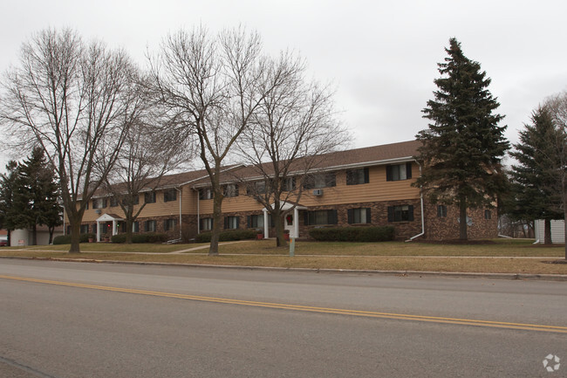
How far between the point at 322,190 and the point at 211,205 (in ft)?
39.6

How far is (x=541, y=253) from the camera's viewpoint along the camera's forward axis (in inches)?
733

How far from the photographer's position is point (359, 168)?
104ft

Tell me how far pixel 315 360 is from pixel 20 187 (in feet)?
179

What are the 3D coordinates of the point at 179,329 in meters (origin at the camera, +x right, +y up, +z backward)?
(-1.50, -2.02, -6.54)

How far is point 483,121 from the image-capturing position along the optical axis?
81.5 feet

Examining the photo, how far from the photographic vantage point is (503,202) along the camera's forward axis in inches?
1013

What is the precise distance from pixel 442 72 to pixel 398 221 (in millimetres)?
9817

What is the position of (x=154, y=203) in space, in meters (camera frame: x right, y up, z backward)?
(-12.58, -1.45, -44.41)

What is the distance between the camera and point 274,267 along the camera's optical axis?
54.7 ft

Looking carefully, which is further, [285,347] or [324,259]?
[324,259]

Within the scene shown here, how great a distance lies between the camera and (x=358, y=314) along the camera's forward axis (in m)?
7.43

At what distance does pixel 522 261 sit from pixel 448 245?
8.31 metres

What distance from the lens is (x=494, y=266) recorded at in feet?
47.6

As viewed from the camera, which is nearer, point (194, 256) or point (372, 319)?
point (372, 319)

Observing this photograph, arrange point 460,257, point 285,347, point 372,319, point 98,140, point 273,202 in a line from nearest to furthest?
point 285,347, point 372,319, point 460,257, point 98,140, point 273,202

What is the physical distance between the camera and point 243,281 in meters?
12.9

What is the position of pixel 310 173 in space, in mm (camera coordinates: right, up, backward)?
(1685, 963, -27844)

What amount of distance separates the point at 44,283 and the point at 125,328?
7334mm

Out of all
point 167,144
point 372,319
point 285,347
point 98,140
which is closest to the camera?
point 285,347

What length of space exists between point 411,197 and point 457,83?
8042 millimetres

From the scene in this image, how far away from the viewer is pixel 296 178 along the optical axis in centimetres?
2925

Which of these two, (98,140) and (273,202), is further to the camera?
(273,202)
